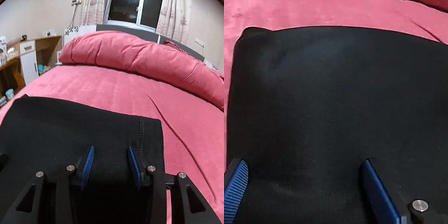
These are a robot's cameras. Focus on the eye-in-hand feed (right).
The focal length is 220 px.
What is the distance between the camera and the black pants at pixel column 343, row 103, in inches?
6.1 inches

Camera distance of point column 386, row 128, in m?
0.152 meters

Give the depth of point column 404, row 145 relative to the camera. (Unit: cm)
14.8 centimeters

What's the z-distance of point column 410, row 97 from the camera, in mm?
175 millimeters

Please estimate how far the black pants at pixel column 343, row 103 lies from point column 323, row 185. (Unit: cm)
6.1 centimeters

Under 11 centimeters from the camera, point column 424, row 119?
no

